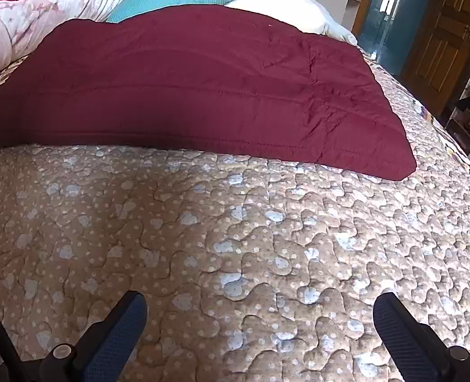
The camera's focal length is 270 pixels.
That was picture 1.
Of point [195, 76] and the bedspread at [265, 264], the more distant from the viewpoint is point [195, 76].
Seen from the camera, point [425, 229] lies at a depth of 21.6 cm.
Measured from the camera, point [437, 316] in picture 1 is 15.0 cm away.
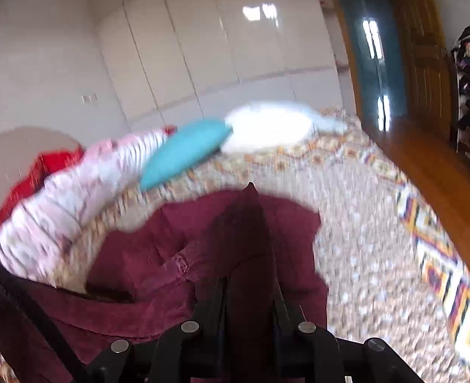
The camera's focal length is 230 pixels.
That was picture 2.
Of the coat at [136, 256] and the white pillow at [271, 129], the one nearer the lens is the coat.
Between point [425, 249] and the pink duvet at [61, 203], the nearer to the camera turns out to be point [425, 249].
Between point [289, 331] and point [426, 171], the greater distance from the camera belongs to point [426, 171].
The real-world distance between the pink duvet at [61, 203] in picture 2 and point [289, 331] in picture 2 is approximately 95.1 cm.
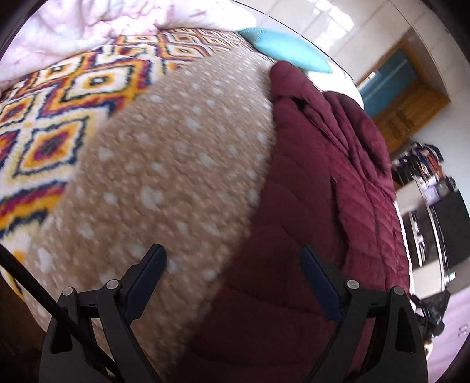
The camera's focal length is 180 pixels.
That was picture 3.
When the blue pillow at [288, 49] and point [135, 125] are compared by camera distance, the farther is the blue pillow at [288, 49].
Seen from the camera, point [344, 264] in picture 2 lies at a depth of 32.4 cm.
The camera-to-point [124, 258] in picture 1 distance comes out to 16.8 cm.
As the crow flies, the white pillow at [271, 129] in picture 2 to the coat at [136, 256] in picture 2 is 66.5 cm.
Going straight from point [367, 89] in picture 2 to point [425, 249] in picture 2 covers 291.8 cm.
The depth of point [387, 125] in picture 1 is 23.7 cm.
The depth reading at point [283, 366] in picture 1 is 12.8 cm.
